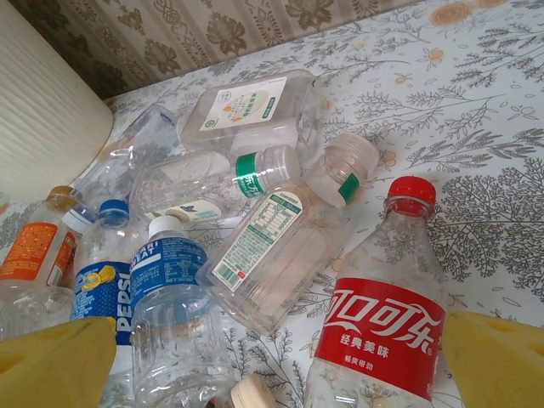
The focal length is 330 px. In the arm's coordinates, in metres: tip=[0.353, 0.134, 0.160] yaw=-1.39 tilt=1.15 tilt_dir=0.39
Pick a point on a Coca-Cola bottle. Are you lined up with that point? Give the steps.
Coca-Cola bottle: at (382, 331)
Going straight down, the gripper lands at: (355, 381)
Error right in the picture ~ 0.017 m
Error up in the picture ~ 0.019 m
Picture right, in the arm's axes = (cos(yaw), sin(yaw)) = (cos(-1.39), sin(-1.39)) = (0.180, -0.984)
Picture up, in the arm's axes = (-sin(yaw), cos(yaw)) = (0.984, 0.180)
Move = error right * picture right + error up * picture up = 0.017 * (0.180, -0.984) + 0.019 * (0.984, 0.180) = (0.022, -0.013) m
Target = tip + move = (0.353, 0.134) + (0.022, -0.013) = (0.375, 0.121) m
Distance to move = sqrt(0.022**2 + (-0.013)**2) = 0.026 m
Lined up (within 0.02 m)? 0.026 >= 0.02, so no
